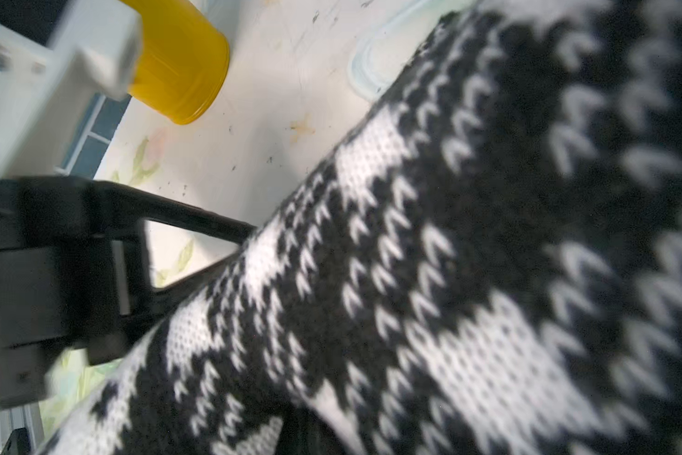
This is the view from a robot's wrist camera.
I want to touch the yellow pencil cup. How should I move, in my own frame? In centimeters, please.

Left: 9.4cm, up: 9.3cm and forward: 22.1cm

